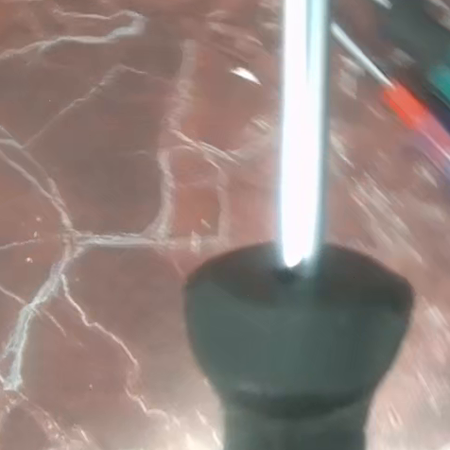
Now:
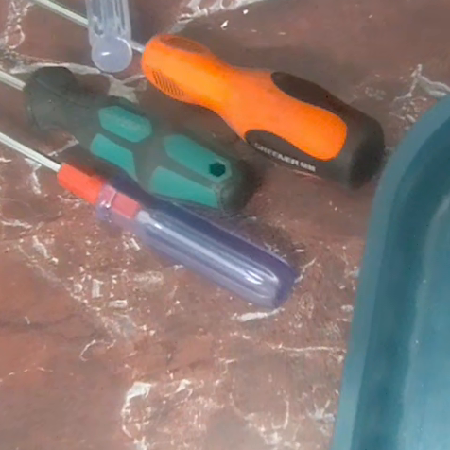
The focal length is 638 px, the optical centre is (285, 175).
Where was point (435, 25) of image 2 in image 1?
out of view
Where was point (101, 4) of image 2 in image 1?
out of view
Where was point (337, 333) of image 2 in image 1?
out of view
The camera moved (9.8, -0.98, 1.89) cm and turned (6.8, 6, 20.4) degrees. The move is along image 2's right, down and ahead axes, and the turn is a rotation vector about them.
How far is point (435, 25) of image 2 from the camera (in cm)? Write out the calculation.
In image 1: out of view, so can't triangulate
Estimated depth ≈ 24.9 cm
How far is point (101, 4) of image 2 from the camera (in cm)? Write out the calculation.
In image 1: out of view, so can't triangulate
Estimated depth ≈ 25.4 cm
